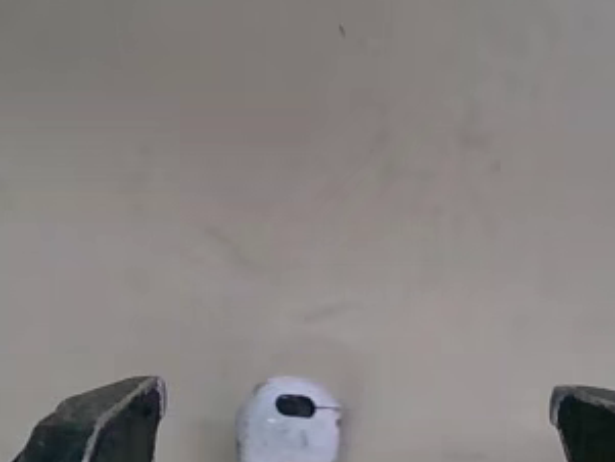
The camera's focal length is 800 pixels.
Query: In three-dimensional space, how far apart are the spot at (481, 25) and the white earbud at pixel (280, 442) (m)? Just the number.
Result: 0.080
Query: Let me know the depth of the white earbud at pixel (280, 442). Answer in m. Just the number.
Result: 0.130
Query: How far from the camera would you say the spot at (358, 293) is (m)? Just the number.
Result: 0.139
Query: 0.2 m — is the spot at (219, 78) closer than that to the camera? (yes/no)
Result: yes
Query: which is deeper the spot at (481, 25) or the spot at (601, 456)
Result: spot at (481, 25)
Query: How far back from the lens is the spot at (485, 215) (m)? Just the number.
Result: 0.142
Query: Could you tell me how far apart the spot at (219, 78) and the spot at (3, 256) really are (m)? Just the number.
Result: 0.047
